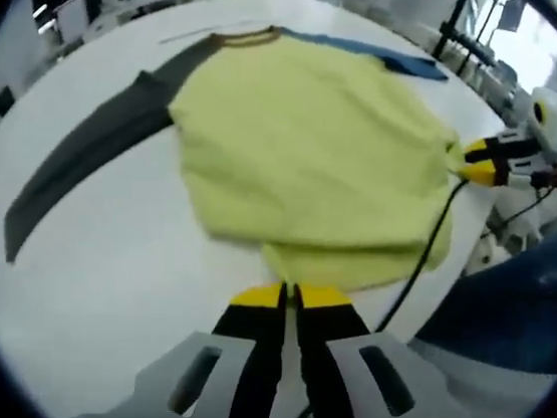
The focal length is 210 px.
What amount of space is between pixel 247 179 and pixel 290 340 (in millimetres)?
111

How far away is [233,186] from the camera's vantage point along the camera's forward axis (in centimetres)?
14.8

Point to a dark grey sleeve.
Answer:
[89,154]

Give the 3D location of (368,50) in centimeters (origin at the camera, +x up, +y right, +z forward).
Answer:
(30.8, 17.6, 30.5)

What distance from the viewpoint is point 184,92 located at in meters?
0.194

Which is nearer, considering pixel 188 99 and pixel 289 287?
pixel 289 287

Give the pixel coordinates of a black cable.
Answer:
(427, 250)

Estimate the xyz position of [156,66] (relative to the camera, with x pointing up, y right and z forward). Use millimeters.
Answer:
(213, -194, 234)

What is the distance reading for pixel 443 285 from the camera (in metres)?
0.125

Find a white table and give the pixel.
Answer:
(89, 289)

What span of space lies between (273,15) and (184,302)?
63.1cm

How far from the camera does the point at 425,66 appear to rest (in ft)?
1.079

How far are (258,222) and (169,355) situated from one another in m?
0.098

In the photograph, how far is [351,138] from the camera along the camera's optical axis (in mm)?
180

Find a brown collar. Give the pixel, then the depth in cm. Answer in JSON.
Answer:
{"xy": [245, 38], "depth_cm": 27.5}

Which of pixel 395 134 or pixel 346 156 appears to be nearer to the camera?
pixel 346 156

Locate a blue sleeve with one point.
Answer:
[378,52]

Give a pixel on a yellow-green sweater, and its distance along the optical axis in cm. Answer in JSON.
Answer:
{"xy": [309, 149], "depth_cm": 17.0}

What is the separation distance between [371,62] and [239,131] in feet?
0.911

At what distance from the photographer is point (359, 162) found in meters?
0.167

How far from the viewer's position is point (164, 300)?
0.367 feet

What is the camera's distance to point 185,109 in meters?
0.179
